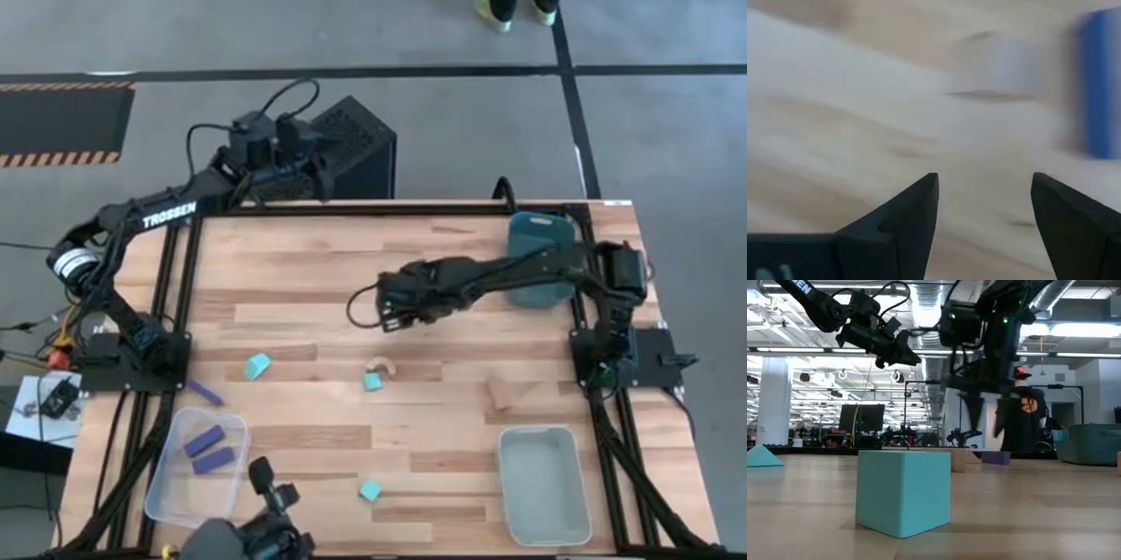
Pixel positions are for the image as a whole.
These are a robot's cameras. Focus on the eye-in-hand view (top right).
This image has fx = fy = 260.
Measured left/right from the fingertips, the blue bar at pixel 1102,81 sits 7.4 cm right.
Along where the gripper points, the separation between its tips and the blue bar at pixel 1102,81 is 6.1 cm.
In the gripper's frame, the blue bar at pixel 1102,81 sits relative to its pointing line, up or down, at 3.6 cm up.
